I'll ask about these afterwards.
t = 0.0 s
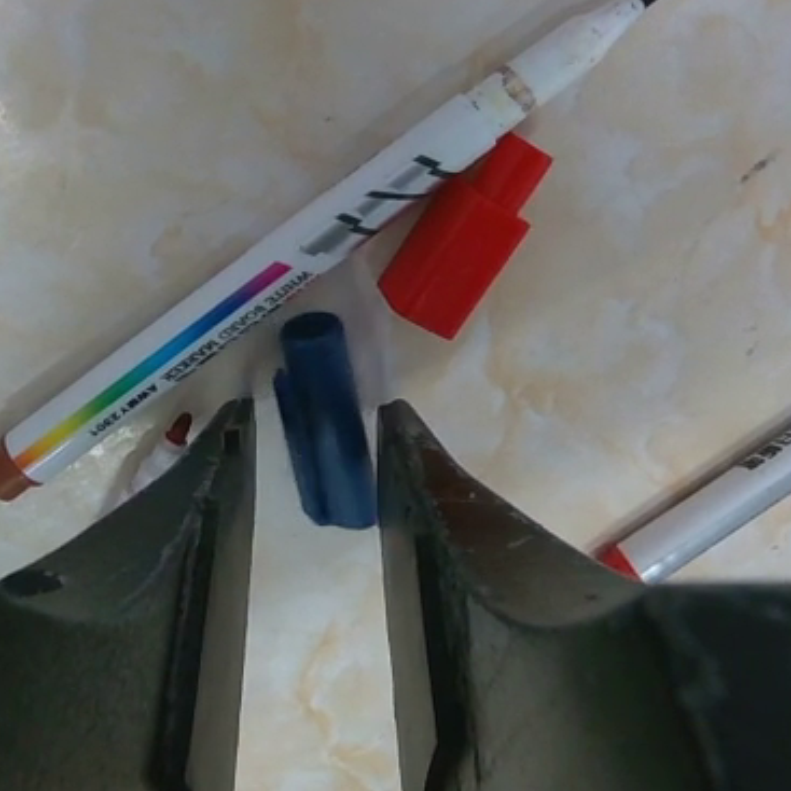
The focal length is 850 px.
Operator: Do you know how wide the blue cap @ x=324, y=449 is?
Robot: 1.3 centimeters
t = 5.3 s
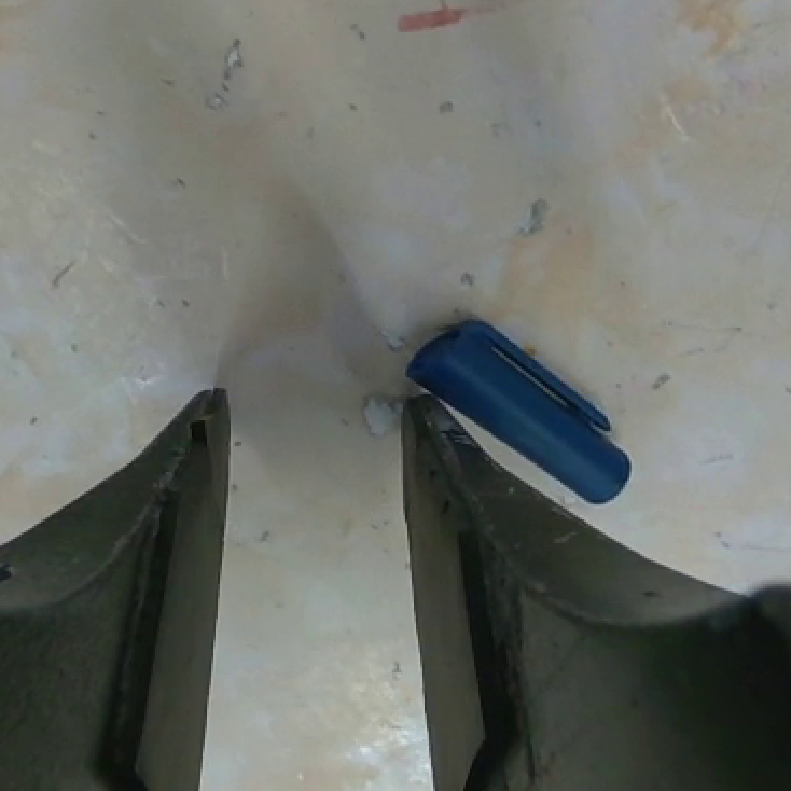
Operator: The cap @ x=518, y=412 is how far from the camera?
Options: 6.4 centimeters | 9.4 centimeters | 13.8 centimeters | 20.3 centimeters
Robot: 13.8 centimeters
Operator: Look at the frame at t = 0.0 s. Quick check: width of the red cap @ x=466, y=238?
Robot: 1.6 centimeters
